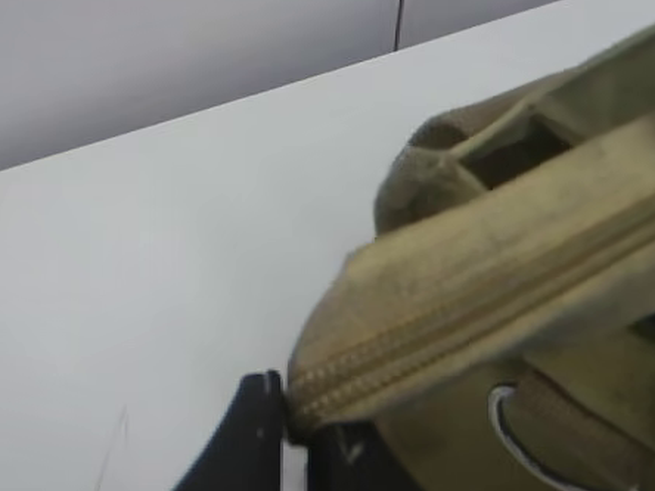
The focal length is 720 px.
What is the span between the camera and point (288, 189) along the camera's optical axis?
452 millimetres

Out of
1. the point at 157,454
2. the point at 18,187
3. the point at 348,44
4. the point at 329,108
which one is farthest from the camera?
the point at 348,44

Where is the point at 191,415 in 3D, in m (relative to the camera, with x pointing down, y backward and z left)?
(0.079, -0.335, 0.063)

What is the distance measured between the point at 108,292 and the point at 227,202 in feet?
0.311

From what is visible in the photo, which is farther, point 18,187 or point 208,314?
point 18,187

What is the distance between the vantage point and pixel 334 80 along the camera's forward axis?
21.31 inches

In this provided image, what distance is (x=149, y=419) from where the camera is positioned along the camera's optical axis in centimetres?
33.3

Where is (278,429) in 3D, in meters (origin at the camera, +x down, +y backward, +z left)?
(0.025, -0.098, 0.007)

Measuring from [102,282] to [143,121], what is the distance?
6.67 inches

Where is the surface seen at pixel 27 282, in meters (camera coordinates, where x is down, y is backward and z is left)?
(0.020, -0.390, 0.164)

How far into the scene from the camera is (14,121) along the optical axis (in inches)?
18.17

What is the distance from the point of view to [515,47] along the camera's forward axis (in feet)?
1.904

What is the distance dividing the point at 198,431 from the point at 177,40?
0.925 ft

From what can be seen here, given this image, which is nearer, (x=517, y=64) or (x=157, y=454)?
(x=157, y=454)

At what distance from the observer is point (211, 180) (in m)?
0.455

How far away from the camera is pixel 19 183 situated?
44.7 cm

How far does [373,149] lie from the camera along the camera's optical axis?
484 mm

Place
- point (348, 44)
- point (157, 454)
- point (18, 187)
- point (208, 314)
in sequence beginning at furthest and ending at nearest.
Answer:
point (348, 44) → point (18, 187) → point (208, 314) → point (157, 454)

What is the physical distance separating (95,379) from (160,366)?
0.031 metres

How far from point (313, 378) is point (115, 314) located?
0.295m

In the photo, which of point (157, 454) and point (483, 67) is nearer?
point (157, 454)

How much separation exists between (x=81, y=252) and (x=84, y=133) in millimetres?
125

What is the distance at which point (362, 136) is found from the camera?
19.44 inches
